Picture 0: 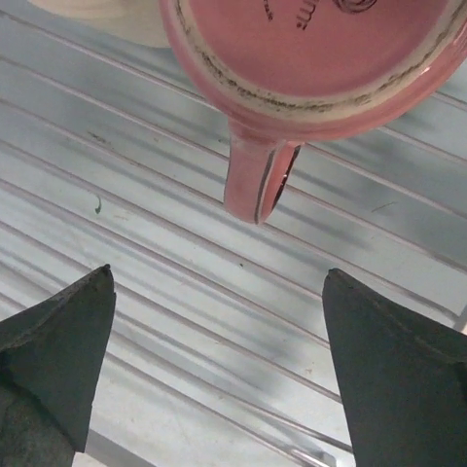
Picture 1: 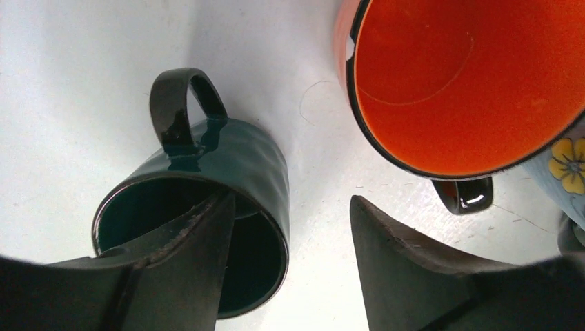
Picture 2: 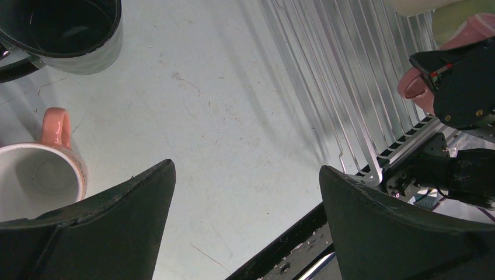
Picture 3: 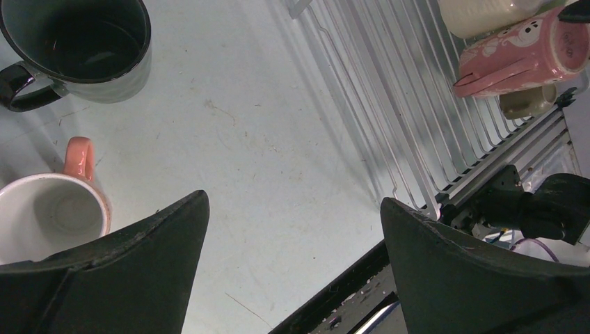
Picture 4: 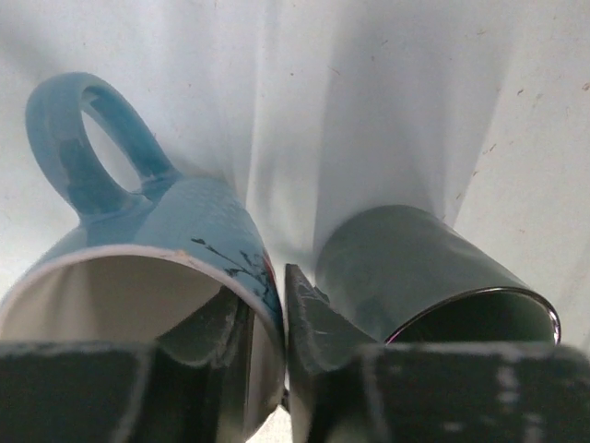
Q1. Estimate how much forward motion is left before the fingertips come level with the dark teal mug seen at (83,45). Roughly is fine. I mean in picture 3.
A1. 186 mm

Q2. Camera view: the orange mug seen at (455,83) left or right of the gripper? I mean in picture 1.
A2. right

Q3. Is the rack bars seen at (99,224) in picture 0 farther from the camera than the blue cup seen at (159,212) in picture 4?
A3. yes

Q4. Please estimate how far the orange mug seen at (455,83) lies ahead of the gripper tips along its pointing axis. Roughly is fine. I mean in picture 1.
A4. 60 mm

